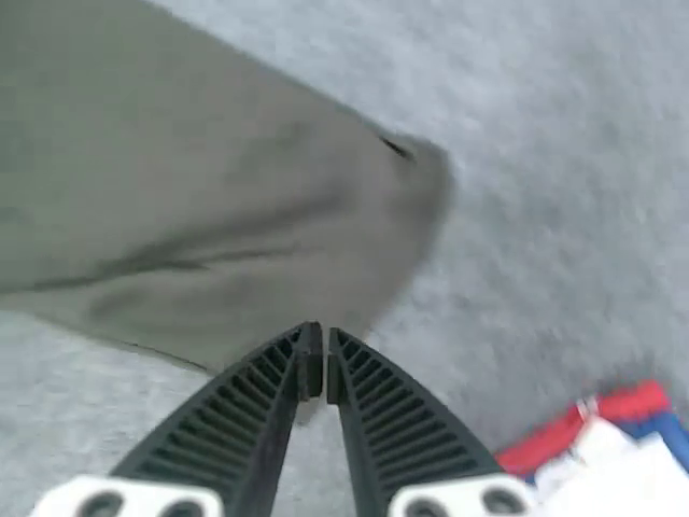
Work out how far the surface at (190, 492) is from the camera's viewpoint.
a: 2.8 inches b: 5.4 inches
a
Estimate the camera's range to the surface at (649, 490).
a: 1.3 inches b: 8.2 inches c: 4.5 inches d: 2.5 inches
b
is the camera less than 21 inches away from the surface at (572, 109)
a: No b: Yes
b
